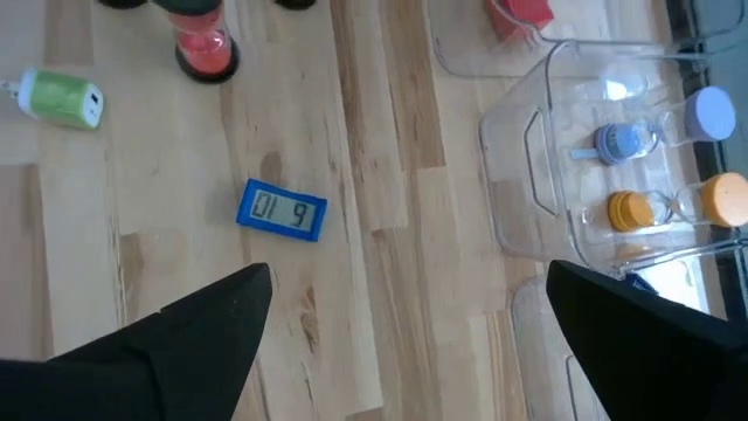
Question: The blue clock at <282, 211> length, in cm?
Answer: 6.3 cm

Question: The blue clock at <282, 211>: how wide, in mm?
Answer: 34 mm

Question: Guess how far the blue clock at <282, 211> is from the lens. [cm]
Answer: 29.2 cm

